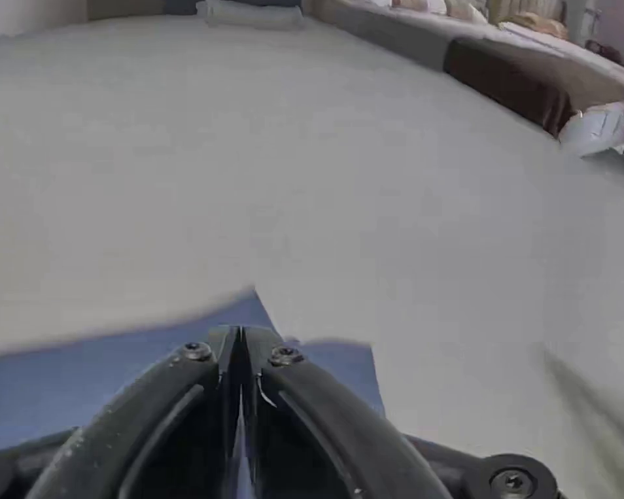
### In terms of depth, which comes first from the camera: pixel 475,184 or pixel 48,388?
Pixel 48,388.

### Need depth of pixel 80,456 from the camera. Give it in centimetres.
5.4 centimeters.

### So how far away from us is pixel 302,331 in this picture in centimetres?
22.9 centimeters.

